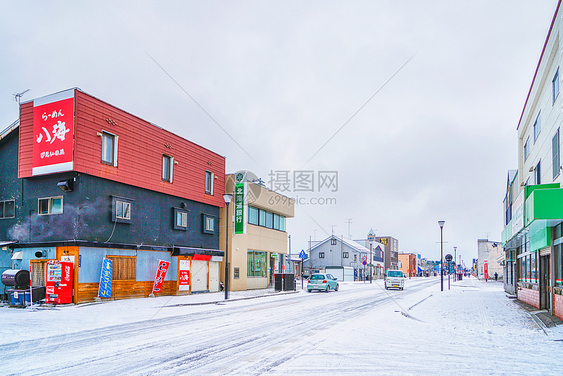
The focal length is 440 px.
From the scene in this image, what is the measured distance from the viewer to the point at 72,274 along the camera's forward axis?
2000 centimetres

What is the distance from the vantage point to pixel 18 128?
2333 cm

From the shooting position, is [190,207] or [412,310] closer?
[412,310]

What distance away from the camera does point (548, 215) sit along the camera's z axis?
42.7 ft

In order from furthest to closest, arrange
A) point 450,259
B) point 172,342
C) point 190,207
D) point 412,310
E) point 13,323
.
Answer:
1. point 450,259
2. point 190,207
3. point 412,310
4. point 13,323
5. point 172,342

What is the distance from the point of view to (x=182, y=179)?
1125 inches

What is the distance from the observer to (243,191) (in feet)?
107

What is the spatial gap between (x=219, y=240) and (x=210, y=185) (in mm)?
4419

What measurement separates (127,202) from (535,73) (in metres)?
21.4

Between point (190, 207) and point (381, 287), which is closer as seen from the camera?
point (190, 207)

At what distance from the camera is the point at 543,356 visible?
9.09 m

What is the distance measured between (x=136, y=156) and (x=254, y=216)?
13.6 m

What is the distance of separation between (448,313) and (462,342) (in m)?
7.90

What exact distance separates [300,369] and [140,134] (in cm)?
2015

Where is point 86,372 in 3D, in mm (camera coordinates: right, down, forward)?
(-3277, 3091, 7359)

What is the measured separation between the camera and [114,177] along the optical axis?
22.8 metres

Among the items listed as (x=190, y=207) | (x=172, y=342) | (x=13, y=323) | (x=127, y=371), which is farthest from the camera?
(x=190, y=207)

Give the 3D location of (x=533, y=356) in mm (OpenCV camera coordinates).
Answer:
(5185, 3463, 9016)

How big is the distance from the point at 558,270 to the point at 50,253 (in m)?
21.6

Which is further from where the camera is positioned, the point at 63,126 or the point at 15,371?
the point at 63,126

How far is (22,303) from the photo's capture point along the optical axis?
19016 mm

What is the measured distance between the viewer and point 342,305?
21.5m

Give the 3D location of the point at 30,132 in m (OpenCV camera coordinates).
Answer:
(-12.70, -2.80, 22.20)
